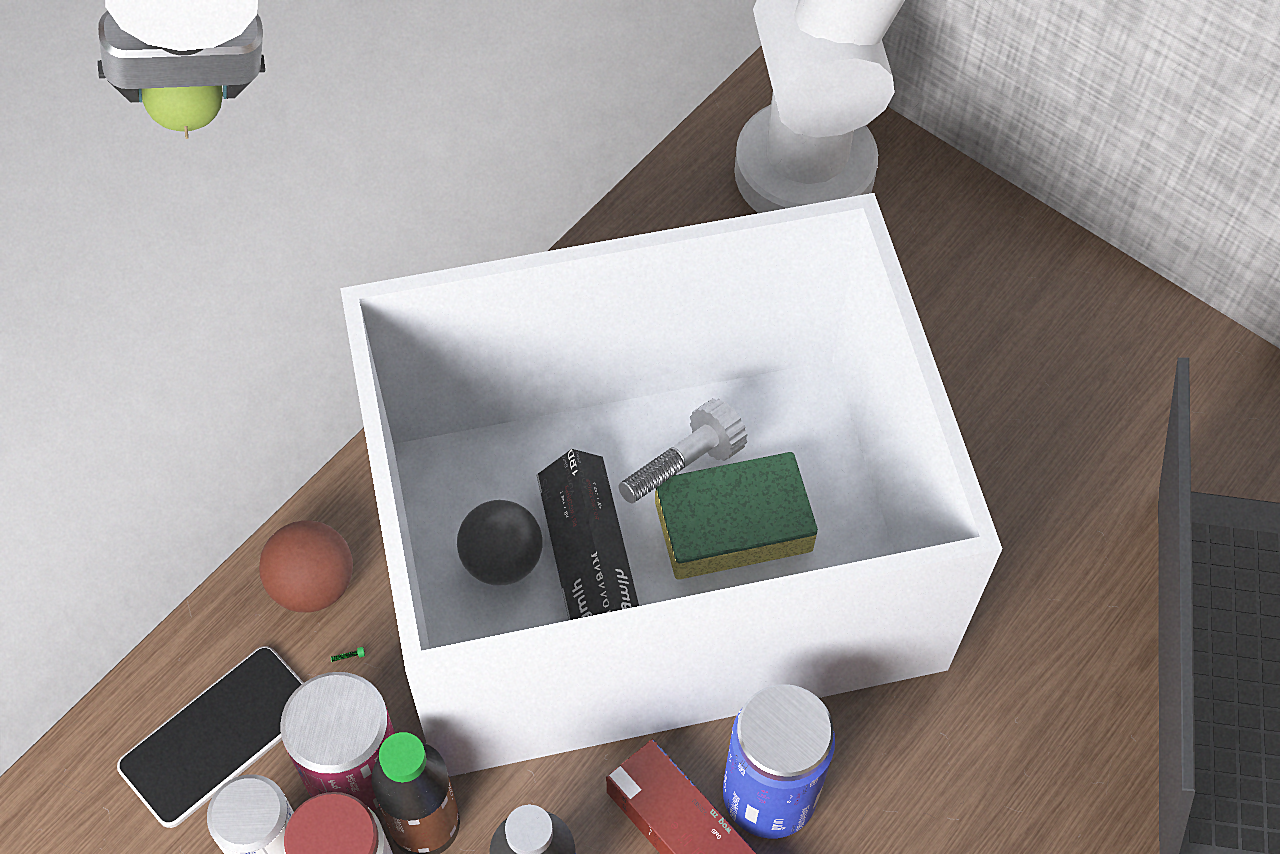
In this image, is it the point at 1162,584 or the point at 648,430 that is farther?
the point at 648,430

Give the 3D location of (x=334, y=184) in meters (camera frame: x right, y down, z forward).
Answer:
(-0.412, -0.327, 2.354)

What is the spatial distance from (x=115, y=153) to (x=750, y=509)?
135.7cm

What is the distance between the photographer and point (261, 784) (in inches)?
45.82

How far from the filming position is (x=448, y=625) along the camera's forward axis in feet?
4.47

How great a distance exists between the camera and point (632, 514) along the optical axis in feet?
4.63

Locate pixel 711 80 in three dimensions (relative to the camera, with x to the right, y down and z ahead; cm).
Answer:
(10.0, -48.6, 244.9)

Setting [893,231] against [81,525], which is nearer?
[893,231]

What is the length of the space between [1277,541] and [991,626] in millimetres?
243

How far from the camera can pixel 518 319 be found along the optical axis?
1321 mm

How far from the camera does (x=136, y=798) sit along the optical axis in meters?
1.29

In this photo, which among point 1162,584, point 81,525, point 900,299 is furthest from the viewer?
point 81,525

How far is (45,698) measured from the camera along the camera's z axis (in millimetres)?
1994

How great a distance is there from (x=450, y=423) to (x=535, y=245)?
0.91 metres

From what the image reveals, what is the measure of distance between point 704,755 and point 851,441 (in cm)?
29.7

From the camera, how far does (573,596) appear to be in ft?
4.40

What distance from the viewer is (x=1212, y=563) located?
4.540ft
